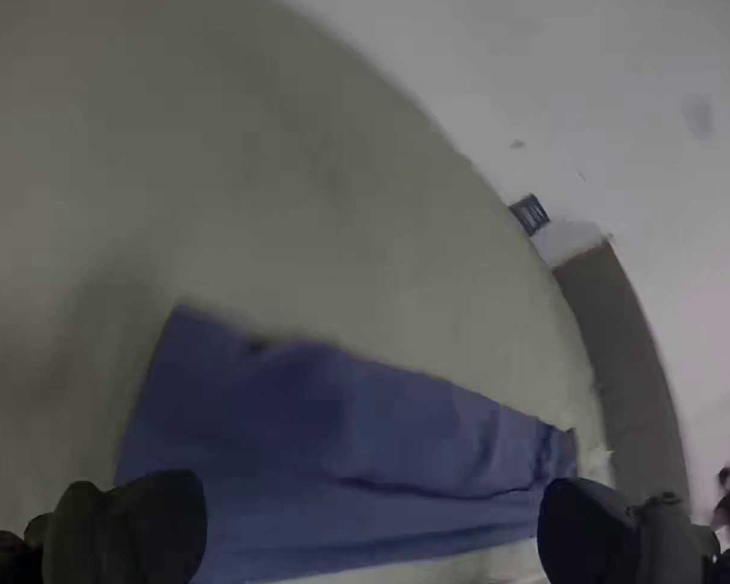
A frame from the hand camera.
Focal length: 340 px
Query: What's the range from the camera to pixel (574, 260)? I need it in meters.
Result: 1.311 m
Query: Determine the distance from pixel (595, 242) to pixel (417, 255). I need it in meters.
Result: 1.333 m
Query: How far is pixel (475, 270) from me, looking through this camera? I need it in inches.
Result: 20.8 in
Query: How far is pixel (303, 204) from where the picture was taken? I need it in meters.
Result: 0.267 m
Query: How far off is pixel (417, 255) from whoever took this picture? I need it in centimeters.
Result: 38.2 cm
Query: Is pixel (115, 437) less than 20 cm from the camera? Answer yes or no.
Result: Yes
